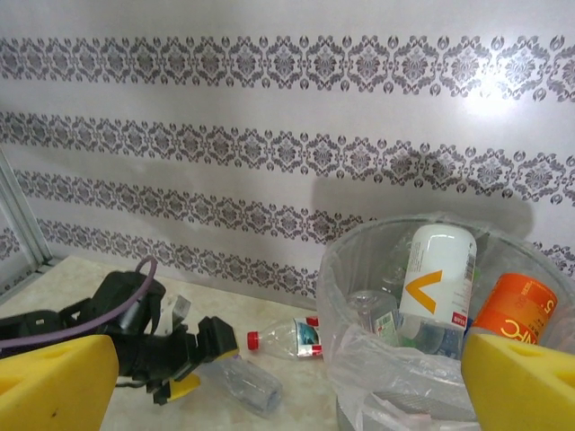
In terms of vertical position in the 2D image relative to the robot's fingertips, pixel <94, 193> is further up.
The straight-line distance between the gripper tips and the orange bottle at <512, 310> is 349 mm.
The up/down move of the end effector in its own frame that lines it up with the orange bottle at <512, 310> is 164 mm down.
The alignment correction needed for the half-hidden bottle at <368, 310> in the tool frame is 89 mm to the right and 184 mm down.
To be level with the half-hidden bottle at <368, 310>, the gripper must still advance 234 mm.
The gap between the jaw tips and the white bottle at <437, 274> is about 303 mm.
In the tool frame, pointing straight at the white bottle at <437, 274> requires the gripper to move down.
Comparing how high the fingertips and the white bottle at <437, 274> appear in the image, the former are lower.
